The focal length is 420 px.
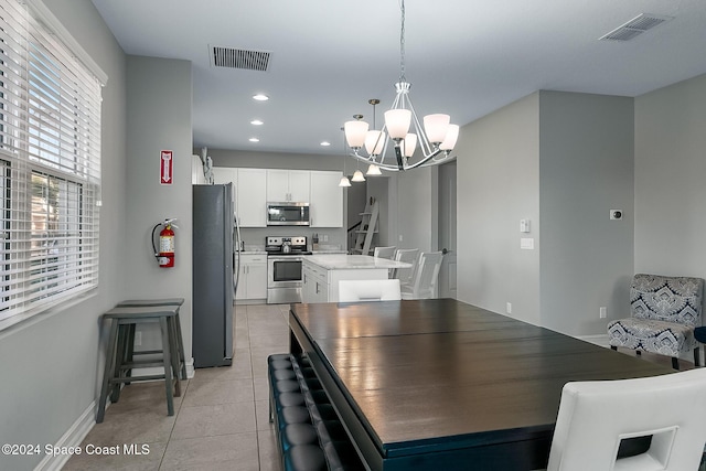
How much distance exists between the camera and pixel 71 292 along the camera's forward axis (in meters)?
2.26

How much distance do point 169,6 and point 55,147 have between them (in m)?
1.19

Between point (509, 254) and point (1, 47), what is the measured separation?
14.6 ft

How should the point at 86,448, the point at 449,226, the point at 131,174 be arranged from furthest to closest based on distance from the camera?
the point at 449,226, the point at 131,174, the point at 86,448

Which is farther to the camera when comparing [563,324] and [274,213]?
[274,213]

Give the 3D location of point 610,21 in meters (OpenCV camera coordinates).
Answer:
(1.74, -1.44, 2.82)

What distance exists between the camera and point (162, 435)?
7.97 ft

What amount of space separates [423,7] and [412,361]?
2209mm

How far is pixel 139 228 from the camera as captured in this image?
3309 mm

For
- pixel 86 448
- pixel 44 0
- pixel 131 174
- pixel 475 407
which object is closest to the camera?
pixel 475 407

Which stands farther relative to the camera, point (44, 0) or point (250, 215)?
point (250, 215)

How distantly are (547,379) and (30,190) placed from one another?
225cm

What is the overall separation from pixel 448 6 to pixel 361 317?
1.99 meters

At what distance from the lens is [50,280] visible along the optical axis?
6.77ft

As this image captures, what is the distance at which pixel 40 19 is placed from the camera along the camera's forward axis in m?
1.91

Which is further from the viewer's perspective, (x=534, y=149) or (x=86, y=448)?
(x=534, y=149)

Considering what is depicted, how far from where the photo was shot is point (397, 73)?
375cm

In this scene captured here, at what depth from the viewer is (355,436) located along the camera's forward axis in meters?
1.11

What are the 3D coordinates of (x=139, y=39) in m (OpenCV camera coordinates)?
(-1.57, -1.44, 3.07)

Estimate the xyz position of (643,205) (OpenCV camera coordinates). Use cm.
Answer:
(303, -31, 436)

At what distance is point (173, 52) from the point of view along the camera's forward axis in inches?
131

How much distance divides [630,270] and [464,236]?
73.8 inches

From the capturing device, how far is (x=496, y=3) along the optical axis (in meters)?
2.60
